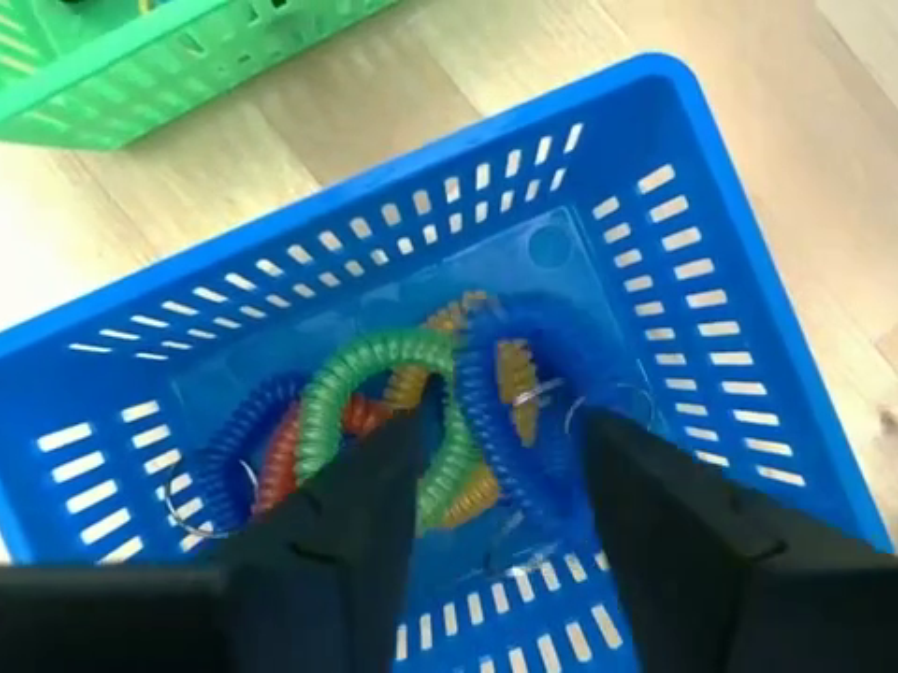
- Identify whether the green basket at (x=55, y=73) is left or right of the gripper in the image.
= left
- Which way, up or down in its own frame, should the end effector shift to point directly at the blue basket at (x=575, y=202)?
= up
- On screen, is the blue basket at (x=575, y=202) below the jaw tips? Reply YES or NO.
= NO
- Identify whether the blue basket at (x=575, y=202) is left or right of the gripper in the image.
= right
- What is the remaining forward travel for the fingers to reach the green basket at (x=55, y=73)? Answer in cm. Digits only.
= 2.8
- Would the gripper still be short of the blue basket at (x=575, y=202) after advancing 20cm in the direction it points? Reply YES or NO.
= NO
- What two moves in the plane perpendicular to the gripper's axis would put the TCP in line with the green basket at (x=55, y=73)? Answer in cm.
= left 8.5, up 6.2
